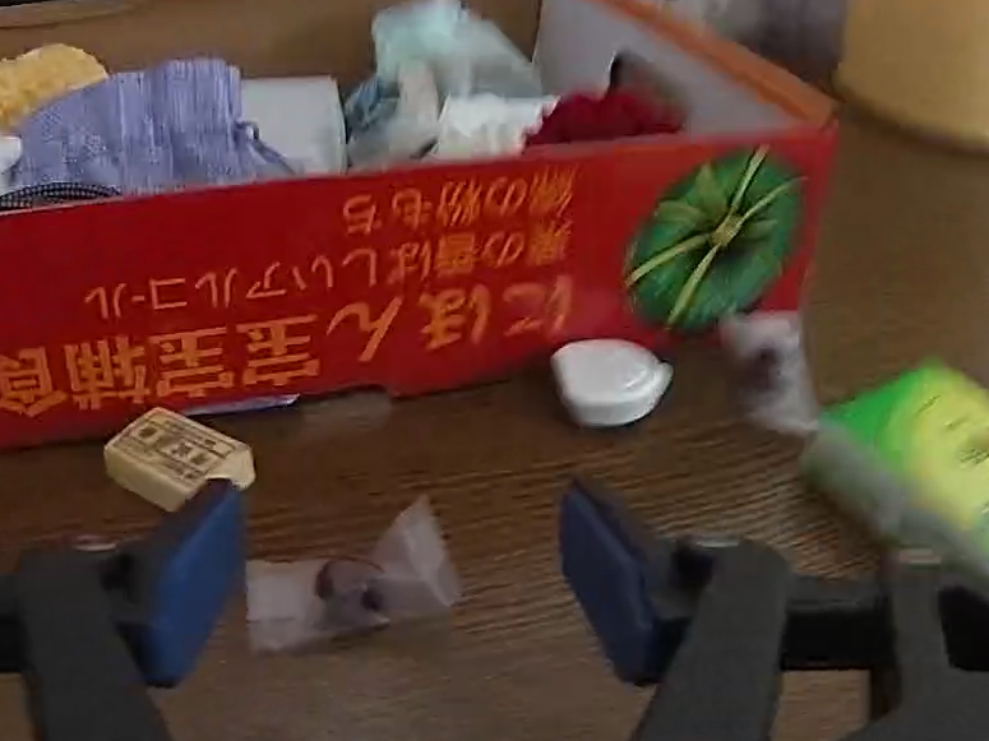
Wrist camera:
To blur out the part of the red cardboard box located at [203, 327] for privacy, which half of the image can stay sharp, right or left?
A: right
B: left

A

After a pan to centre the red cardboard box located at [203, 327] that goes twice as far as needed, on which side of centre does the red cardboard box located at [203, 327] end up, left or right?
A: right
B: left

A

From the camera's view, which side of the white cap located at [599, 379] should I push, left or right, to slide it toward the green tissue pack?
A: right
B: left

B

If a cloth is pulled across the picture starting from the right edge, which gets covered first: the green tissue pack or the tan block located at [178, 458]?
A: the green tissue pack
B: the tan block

A

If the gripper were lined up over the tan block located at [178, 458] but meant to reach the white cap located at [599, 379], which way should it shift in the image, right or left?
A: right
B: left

A

